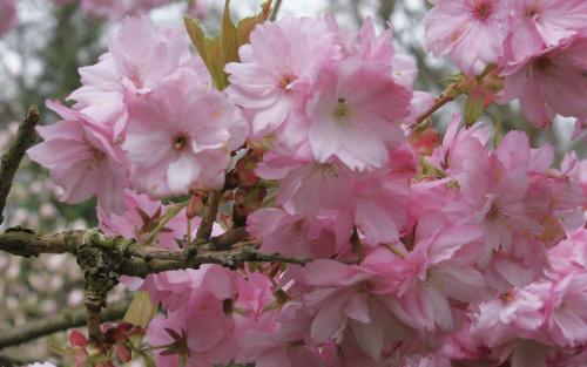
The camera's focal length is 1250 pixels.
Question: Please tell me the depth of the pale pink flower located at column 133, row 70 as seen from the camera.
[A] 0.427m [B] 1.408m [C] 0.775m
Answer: A

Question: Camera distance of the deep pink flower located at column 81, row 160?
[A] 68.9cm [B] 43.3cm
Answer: B

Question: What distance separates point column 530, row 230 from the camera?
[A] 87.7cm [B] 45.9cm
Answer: B

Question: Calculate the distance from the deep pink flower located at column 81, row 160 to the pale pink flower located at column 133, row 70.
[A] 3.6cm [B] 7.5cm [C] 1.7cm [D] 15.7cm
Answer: A

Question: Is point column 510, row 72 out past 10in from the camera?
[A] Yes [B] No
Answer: A

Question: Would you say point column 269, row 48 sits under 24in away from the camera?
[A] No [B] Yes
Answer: B

